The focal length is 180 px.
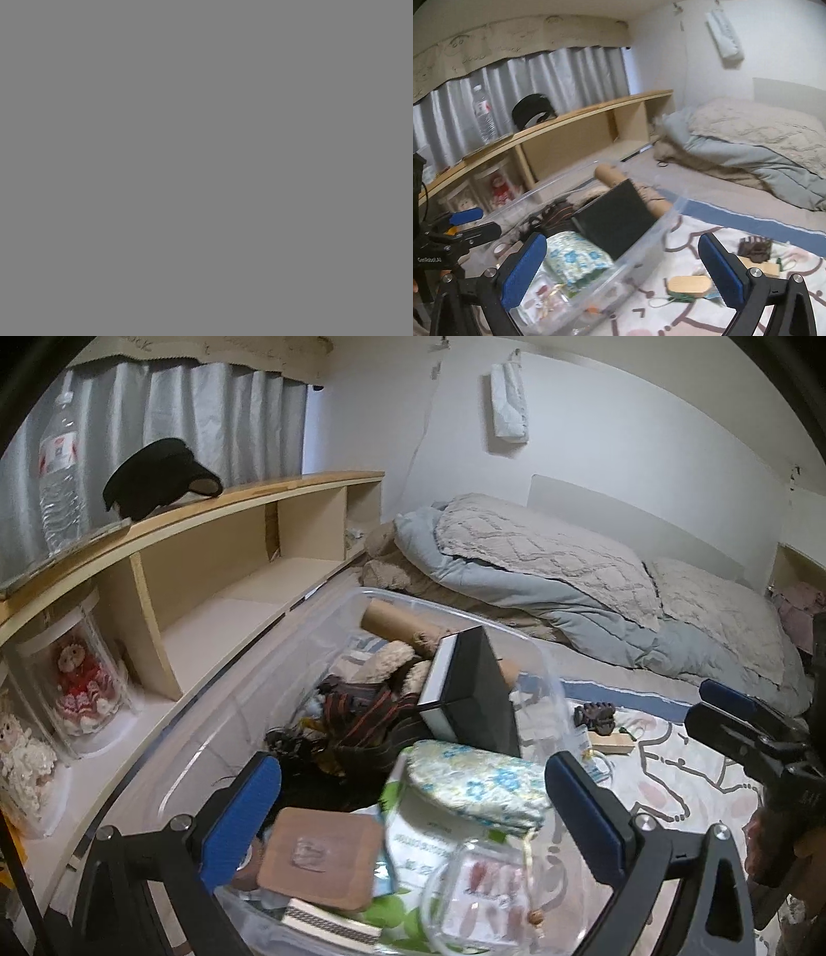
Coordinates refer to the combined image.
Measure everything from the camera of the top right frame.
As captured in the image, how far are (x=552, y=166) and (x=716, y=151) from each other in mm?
779

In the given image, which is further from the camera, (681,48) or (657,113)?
(657,113)

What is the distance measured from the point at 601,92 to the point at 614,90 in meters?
0.13

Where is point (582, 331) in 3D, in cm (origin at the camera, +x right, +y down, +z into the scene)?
(-7.1, 29.1, 21.8)

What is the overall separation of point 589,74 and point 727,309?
4.056 ft

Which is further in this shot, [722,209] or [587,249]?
[722,209]

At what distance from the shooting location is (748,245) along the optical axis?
0.948ft

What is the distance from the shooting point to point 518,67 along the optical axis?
0.72 metres

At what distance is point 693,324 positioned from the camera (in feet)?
0.70

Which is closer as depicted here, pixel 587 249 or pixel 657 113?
pixel 587 249

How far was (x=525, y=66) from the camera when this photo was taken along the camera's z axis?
2.445ft

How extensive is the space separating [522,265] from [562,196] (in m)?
0.33

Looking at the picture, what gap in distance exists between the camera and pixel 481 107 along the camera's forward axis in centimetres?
46.1

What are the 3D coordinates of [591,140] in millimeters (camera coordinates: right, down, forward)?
(-165, -167, 1062)

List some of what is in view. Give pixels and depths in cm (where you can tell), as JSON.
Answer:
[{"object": "floral pouch", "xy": [575, 257], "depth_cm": 21.1}, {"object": "clear plastic bin", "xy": [651, 241]}, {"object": "wooden block", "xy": [688, 285], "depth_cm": 28.4}, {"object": "black box", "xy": [619, 217], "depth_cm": 28.5}]

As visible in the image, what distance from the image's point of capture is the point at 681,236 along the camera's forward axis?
42.4cm

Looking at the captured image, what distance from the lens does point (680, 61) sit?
98.5 cm

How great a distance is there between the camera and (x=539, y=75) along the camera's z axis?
32.18 inches
